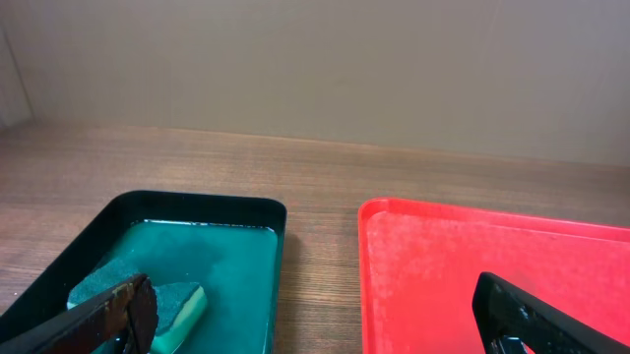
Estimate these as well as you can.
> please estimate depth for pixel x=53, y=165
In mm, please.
460mm
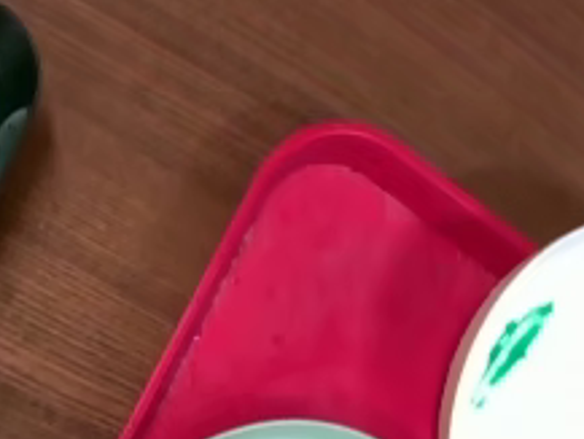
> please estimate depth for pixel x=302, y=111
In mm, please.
372mm
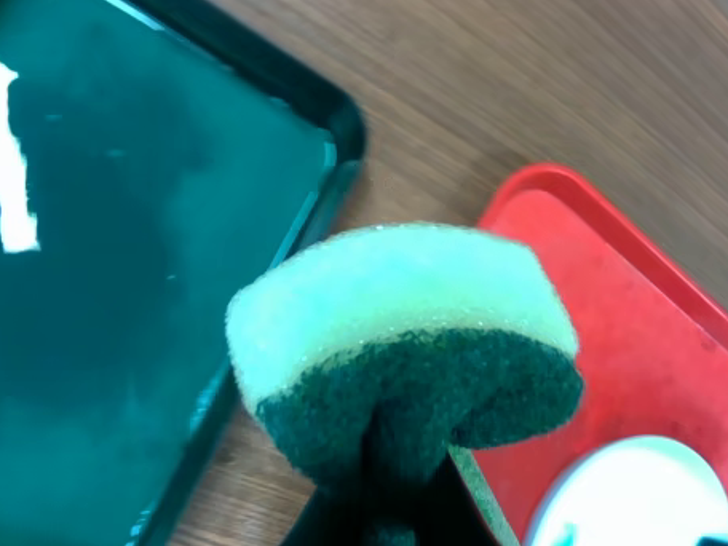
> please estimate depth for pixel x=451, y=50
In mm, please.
322mm
